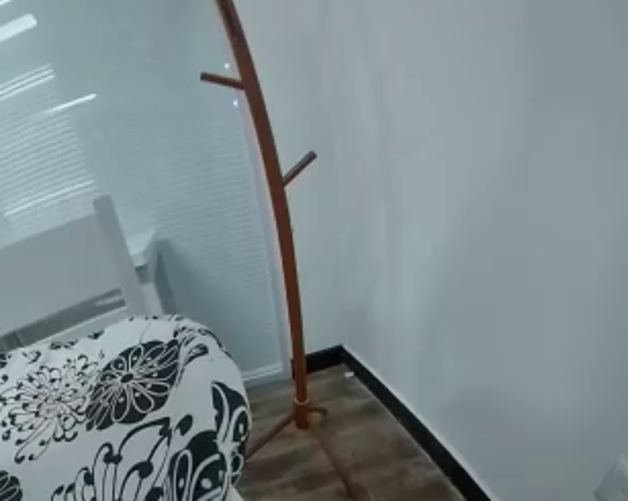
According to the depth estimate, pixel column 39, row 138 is 85.5 cm from the camera.
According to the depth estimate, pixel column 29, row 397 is 15.7 cm from the camera.
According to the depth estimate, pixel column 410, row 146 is 84.9 cm from the camera.
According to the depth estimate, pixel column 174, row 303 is 106.0 cm from the camera.
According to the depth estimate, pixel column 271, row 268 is 120.1 cm from the camera.
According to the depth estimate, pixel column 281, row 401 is 113.3 cm from the camera.
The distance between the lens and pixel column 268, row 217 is 118.8 cm.
